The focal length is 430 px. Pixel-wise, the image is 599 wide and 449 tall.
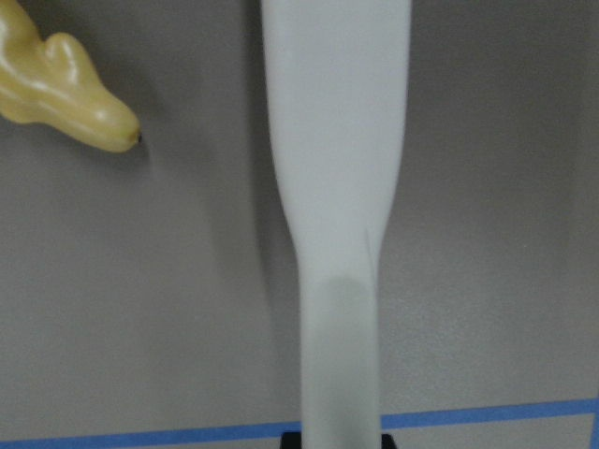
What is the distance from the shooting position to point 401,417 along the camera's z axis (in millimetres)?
240

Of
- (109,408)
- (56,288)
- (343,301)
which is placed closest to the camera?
(343,301)

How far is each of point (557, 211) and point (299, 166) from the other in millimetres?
147

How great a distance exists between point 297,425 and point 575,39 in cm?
22.9

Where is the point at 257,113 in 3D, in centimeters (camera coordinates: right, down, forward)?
(-1.8, -4.7, 18.5)

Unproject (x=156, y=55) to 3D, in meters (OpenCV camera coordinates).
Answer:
(-0.059, -0.069, 0.178)

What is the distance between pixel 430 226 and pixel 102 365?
0.599ft

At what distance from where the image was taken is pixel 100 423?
0.240m

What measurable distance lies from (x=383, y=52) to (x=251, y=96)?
3.22 inches

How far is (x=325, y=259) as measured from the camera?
0.378ft

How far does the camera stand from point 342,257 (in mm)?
115

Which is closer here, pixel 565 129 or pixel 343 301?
pixel 343 301

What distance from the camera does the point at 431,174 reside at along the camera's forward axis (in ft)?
0.638

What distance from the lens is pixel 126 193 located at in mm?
197

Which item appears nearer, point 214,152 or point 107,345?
point 214,152

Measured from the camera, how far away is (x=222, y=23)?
174 millimetres

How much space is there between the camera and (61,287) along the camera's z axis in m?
0.213

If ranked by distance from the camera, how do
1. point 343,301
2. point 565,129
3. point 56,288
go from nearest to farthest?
point 343,301, point 565,129, point 56,288

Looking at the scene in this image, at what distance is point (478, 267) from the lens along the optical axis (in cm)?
21.0

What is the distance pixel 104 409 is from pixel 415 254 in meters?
0.187

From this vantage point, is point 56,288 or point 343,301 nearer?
point 343,301

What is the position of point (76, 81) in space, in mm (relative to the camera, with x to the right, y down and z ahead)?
(-82, -51, 157)

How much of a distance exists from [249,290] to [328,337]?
10.2cm
